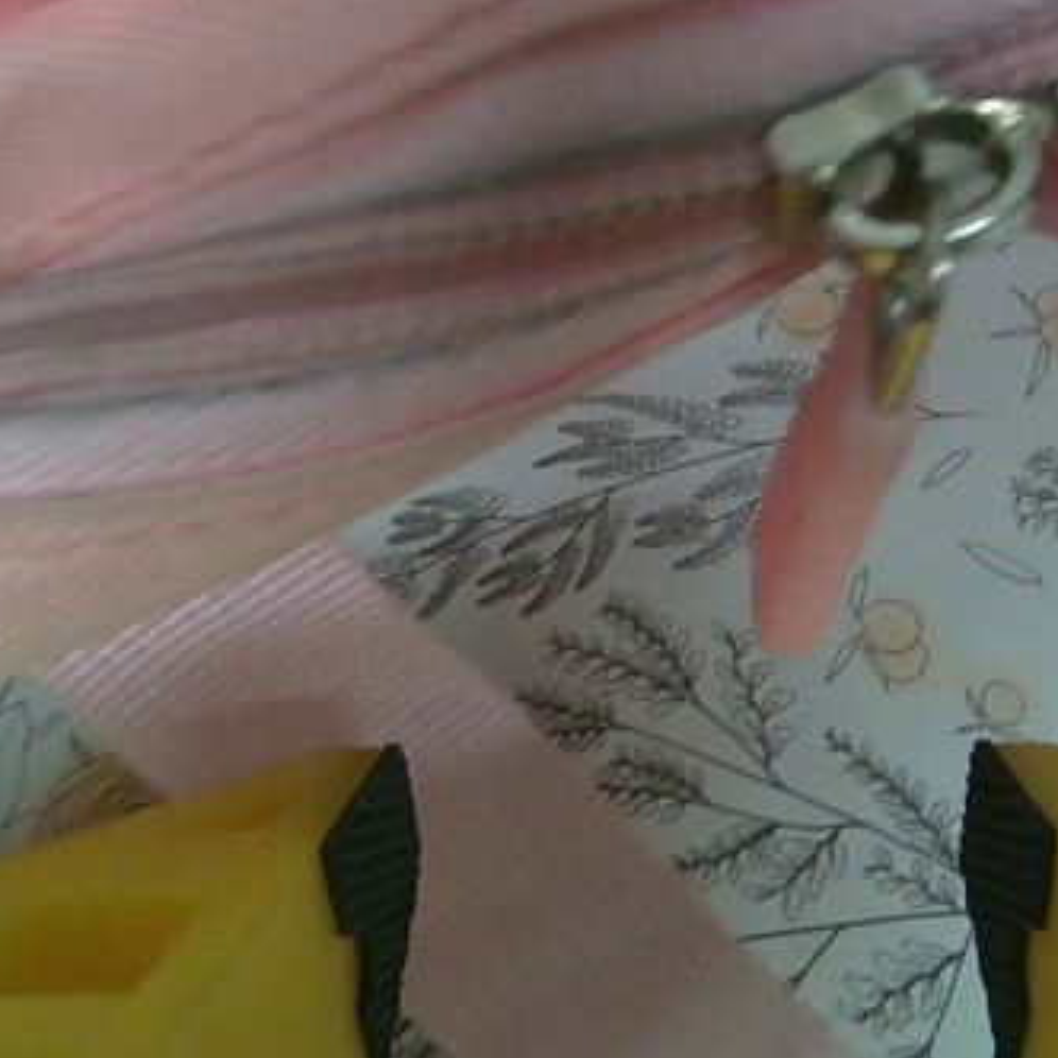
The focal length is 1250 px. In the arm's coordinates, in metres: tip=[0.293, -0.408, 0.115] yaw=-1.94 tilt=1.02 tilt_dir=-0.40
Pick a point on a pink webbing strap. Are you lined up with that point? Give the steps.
Pink webbing strap: at (578, 979)
Spot straight below the gripper: (671, 949)
Offset right in the image: about -0.014 m
Offset up in the image: about -0.003 m
Image right, in the arm's axes = (cos(yaw), sin(yaw)) = (cos(-1.94), sin(-1.94)) = (-0.361, -0.933)
Image up, in the arm's axes = (-sin(yaw), cos(yaw)) = (0.933, -0.361)
Move = offset right * image right + offset up * image up = -0.014 * (-0.361, -0.933) + (-0.003) * (0.933, -0.361) = (0.002, 0.014) m
New position = tip + move = (0.293, -0.408) + (0.002, 0.014) = (0.295, -0.394) m
Distance to move = sqrt(0.002^2 + 0.014^2) = 0.014 m
Lined up (within 0.02 m)? 0.014 < 0.02, so yes
